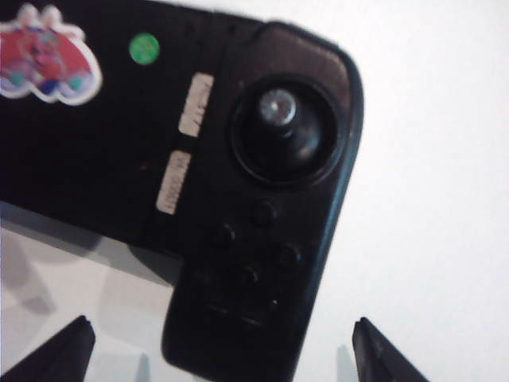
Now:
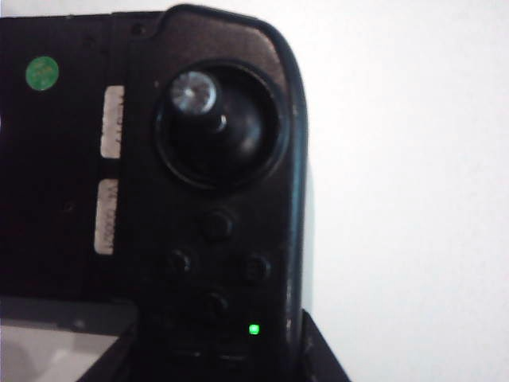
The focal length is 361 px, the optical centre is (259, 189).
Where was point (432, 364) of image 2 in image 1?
[488, 335]
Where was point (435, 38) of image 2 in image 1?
out of view
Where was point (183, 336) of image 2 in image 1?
moved
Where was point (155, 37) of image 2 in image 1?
moved
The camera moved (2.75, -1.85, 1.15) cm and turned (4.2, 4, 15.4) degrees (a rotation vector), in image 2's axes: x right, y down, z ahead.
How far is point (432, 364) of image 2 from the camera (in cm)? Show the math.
In image 1: (488, 335)
Lens distortion: small
With the camera's turn undone = (488, 335) rotated by (-4.2, -4, -15.4) degrees = (492, 297)
Disparity in y = 297 − 364 = -67 px
Pixels from centre = 297 − 189 = 108 px
Depth = (focal length × move down − pixels from centre × move ahead) / disparity = (361 × (-1.85) − 108 × 1.15) / (-67) = (-667.85 − 124.2) / (-67) = -792.05 / (-67) = 11.8 cm
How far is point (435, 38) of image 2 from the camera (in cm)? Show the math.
In image 1: out of view, so can't triangulate
Depth by eye ≈ 11.6 cm
